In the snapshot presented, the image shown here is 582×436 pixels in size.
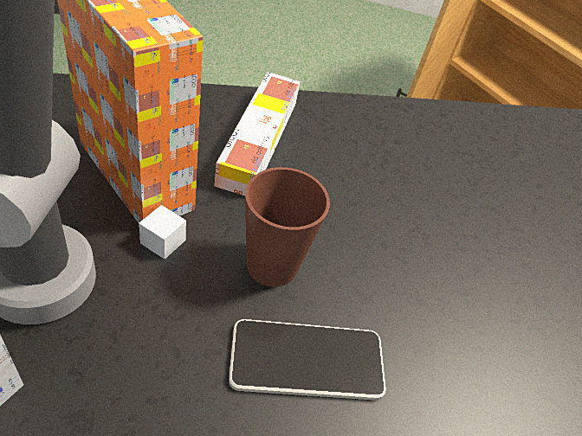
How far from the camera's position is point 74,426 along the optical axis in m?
0.434

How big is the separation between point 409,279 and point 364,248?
6.0 centimetres

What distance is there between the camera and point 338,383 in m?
0.484

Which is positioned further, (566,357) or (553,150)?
(553,150)

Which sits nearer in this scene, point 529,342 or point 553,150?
point 529,342

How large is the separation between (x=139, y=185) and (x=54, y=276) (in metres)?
0.112

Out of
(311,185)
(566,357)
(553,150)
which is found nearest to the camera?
(311,185)

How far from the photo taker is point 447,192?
690 mm

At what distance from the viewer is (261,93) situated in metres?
0.697

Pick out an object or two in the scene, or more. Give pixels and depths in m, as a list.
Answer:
- box [256,133]: 0.644 m
- phone [307,360]: 0.494 m
- cube [162,231]: 0.535 m
- cup [282,208]: 0.547 m

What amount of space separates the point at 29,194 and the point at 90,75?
0.585 ft

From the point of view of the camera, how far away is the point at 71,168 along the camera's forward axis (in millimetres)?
427

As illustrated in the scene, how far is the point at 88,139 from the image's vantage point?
605mm

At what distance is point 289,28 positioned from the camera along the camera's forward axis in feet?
8.899

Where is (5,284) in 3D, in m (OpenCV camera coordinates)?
(-0.241, 0.056, 0.468)

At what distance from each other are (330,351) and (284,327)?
4.9cm

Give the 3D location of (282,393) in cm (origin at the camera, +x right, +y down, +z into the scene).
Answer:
(-0.7, 15.4, 47.6)

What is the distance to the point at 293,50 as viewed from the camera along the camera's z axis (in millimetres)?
2586
